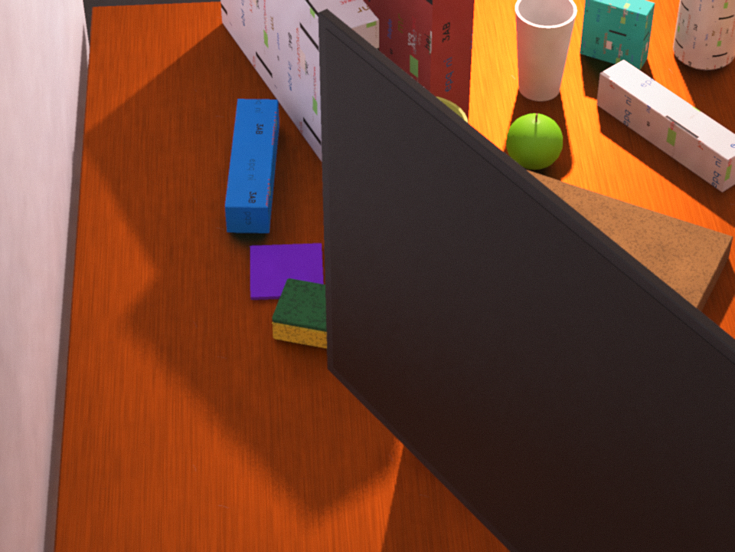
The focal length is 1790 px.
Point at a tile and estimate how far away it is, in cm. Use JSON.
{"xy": [282, 267], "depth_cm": 180.8}
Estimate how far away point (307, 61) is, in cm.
186.2
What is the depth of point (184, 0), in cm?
368.7
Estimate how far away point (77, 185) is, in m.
1.986
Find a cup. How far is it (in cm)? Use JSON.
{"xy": [543, 45], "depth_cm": 193.2}
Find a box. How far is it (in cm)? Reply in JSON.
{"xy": [669, 123], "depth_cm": 190.6}
